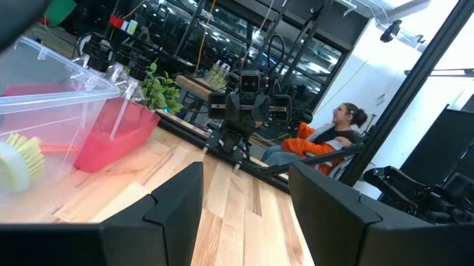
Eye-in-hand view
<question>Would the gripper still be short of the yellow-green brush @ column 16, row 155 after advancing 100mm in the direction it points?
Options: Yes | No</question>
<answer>Yes</answer>
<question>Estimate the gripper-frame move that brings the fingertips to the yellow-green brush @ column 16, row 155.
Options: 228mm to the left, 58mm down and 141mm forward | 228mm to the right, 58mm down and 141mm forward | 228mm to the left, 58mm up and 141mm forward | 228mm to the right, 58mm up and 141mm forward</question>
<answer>228mm to the left, 58mm down and 141mm forward</answer>
